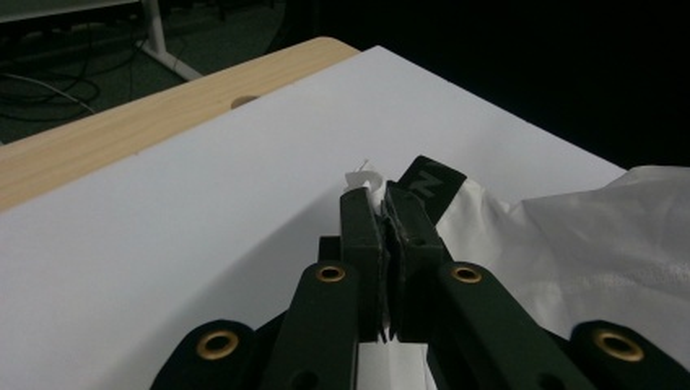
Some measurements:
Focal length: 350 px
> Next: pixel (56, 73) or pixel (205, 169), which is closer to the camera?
pixel (205, 169)
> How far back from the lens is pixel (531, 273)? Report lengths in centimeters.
23.4 cm
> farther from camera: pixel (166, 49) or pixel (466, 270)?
pixel (166, 49)
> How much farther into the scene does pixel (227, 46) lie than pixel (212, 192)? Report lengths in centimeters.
151.4 cm
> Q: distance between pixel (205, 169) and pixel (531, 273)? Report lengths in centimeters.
26.7 cm
